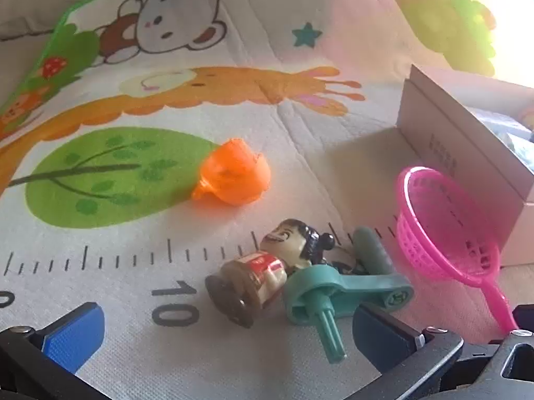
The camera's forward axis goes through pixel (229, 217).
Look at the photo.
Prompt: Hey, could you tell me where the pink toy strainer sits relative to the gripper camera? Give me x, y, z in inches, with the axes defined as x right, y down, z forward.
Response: 5.1, 0.6, 8.1

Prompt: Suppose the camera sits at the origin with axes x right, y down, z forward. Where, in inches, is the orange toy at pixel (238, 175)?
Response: 0.3, -0.9, 9.6

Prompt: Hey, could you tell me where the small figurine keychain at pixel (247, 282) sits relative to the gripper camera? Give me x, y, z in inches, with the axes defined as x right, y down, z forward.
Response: 0.4, 1.3, 7.0

